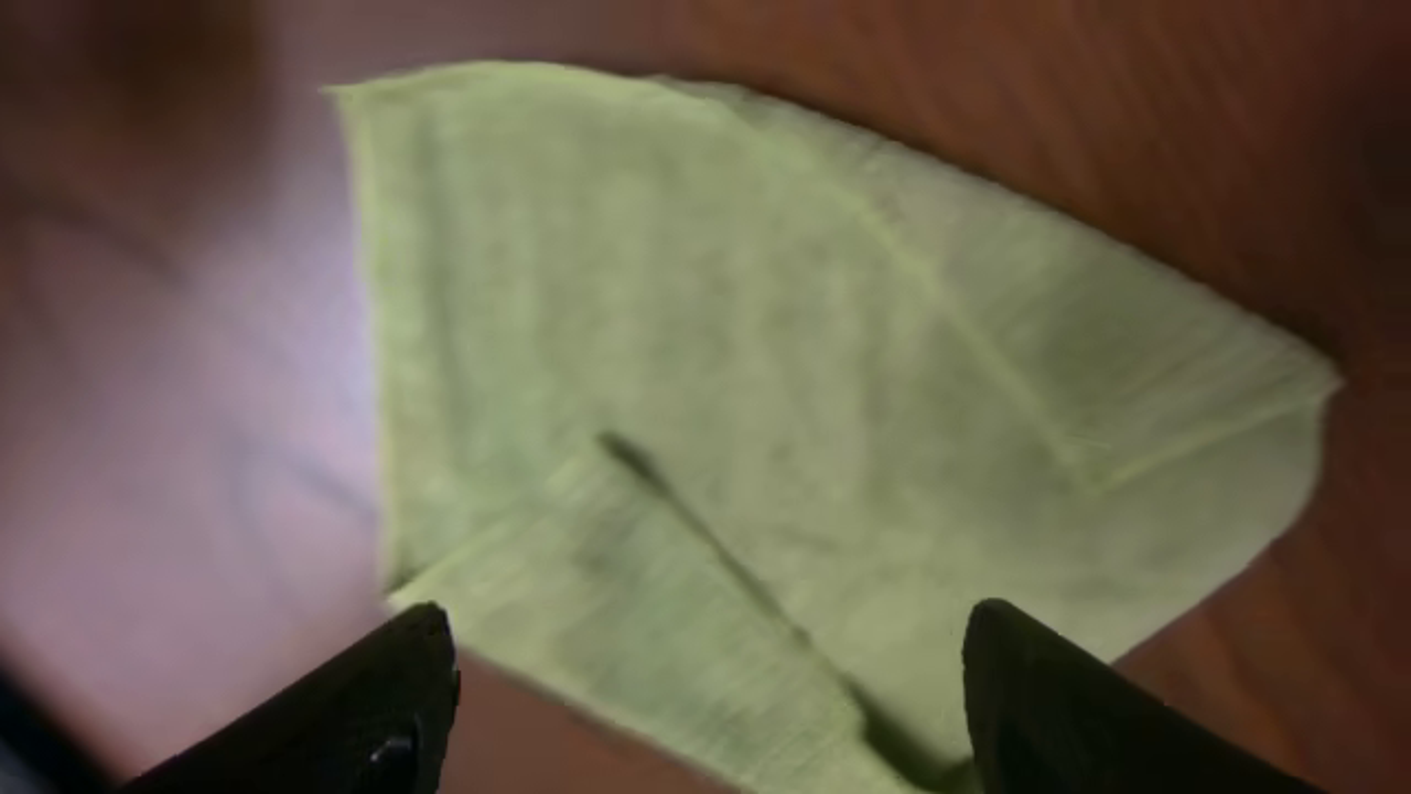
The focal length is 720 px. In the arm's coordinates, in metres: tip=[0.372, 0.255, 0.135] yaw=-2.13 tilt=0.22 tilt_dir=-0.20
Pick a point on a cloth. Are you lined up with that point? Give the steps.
Cloth: at (819, 378)
Going straight down, the gripper lands at: (736, 403)
Gap right in the image ≈ 0.027 m
Gap up in the image ≈ 0.010 m
Image right, in the arm's axes = (cos(yaw), sin(yaw)) = (cos(-2.13), sin(-2.13)) = (-0.531, -0.848)
Image up, in the arm's axes = (-sin(yaw), cos(yaw)) = (0.848, -0.531)
Move = gap right * image right + gap up * image up = 0.027 * (-0.531, -0.848) + 0.010 * (0.848, -0.531) = (-0.006, -0.028) m
Goal = tip + move = (0.372, 0.255) + (-0.006, -0.028) = (0.366, 0.227) m
Length of the move = sqrt((-0.006)^2 + (-0.028)^2) = 0.029 m
Lined up (within 0.02 m)? 0.029 >= 0.02, so no
